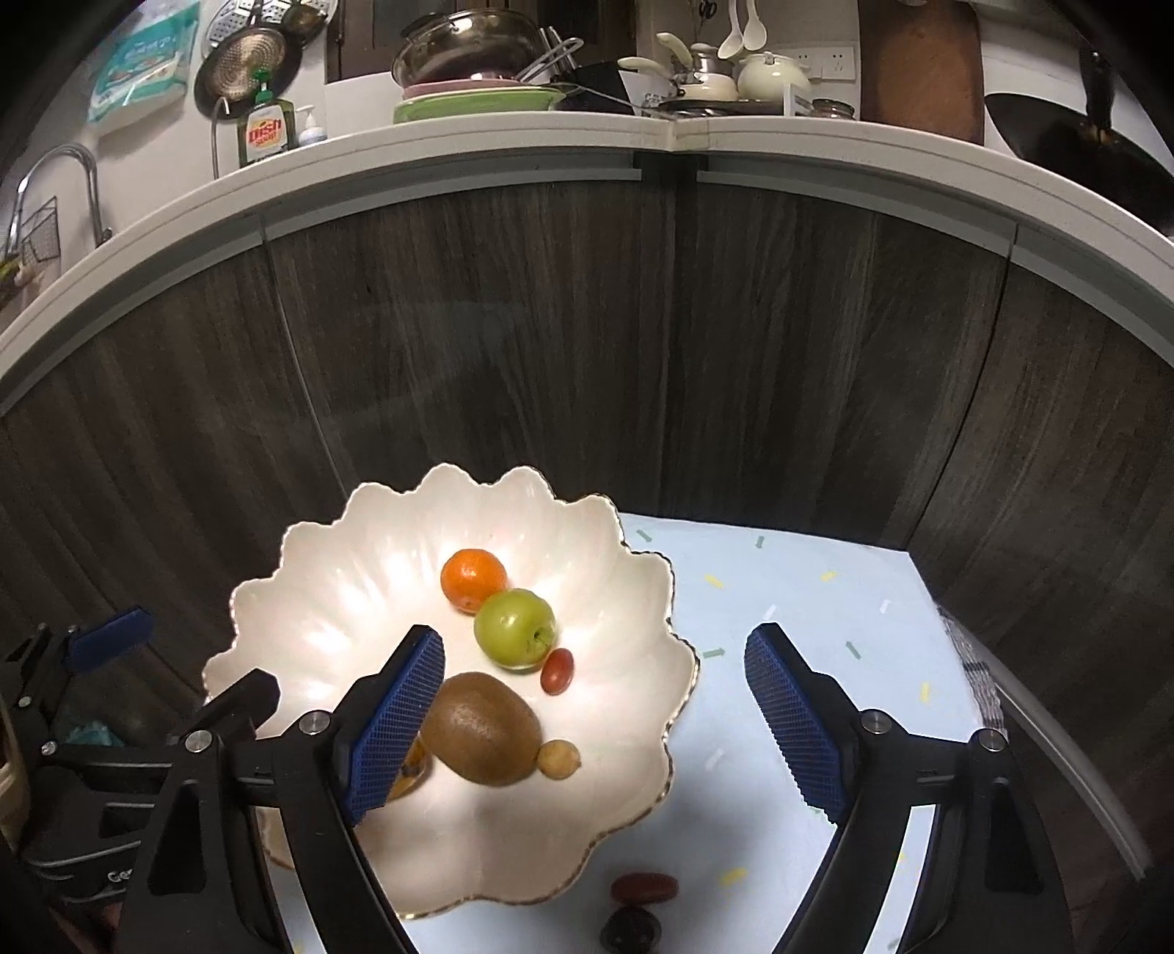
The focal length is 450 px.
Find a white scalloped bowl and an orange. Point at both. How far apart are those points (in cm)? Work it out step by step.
White scalloped bowl: pixel (348, 588), depth ~ 28.6 cm
Orange: pixel (475, 574), depth ~ 27.5 cm
Gap in the image plane ~ 10.1 cm
Depth gap = 28.6 - 27.5 = 1.1 cm
Total distance = sqrt(gap in the image plane**2 + depth gap**2) = sqrt(10.1**2 + 1.1**2) = 10.2 cm
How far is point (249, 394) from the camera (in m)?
0.333
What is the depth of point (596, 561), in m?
0.284
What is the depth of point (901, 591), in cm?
29.4
